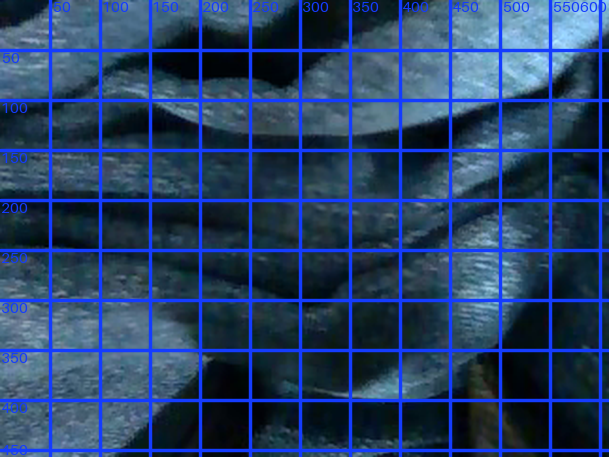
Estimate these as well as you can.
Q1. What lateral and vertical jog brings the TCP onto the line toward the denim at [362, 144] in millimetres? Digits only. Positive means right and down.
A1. (+1, -36)

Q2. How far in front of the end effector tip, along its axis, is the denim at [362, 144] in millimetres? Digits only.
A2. 9

